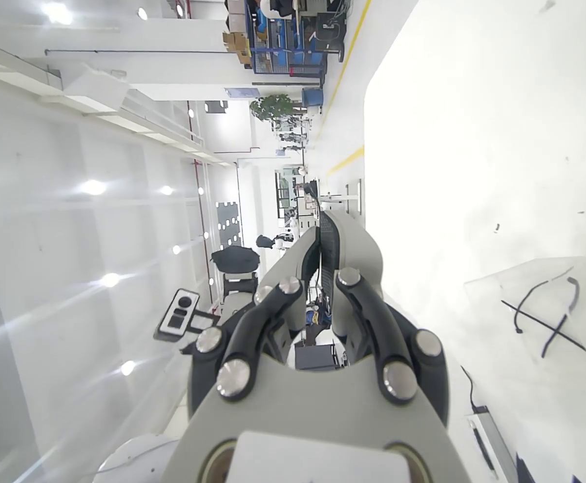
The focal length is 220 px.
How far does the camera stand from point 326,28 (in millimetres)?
2880

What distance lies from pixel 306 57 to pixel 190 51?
2.321 metres

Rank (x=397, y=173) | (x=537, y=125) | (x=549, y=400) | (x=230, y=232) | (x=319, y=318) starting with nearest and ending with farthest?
1. (x=537, y=125)
2. (x=549, y=400)
3. (x=397, y=173)
4. (x=319, y=318)
5. (x=230, y=232)

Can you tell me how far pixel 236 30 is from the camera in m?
3.841

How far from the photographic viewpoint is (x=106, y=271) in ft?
15.912

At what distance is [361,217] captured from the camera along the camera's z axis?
279.1 cm

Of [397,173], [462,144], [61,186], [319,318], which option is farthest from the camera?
[61,186]

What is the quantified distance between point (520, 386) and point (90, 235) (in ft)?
19.518

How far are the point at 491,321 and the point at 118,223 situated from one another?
20.526 feet

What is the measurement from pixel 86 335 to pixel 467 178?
5.888 metres

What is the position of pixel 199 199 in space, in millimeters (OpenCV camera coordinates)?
(-3142, -1513, 7872)

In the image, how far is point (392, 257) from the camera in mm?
510

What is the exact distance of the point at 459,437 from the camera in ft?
4.137

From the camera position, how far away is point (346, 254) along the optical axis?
0.099 metres

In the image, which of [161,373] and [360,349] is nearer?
[360,349]

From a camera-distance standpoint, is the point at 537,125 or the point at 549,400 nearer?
the point at 537,125

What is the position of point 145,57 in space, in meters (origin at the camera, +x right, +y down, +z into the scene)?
(-2.827, -3.597, 4.337)

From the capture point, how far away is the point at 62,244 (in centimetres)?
422.0

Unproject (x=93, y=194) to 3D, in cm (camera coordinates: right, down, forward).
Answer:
(-384.1, -95.3, 472.3)

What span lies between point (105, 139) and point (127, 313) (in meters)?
3.710

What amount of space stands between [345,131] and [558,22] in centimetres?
349.8

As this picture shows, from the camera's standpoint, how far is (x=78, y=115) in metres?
4.554

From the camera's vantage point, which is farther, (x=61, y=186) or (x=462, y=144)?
(x=61, y=186)
